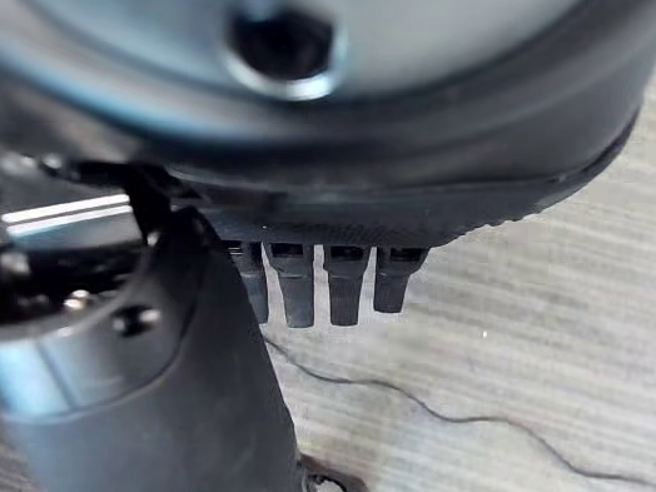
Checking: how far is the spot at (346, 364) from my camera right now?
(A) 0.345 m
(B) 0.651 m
B
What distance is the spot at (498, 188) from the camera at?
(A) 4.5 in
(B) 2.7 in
B
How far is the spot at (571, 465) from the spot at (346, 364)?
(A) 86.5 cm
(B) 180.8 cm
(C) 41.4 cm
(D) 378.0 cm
C
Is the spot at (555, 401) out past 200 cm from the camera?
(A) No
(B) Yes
A
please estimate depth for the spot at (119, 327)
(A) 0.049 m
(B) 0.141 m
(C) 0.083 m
A
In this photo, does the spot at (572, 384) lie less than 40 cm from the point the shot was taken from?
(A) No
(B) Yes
A
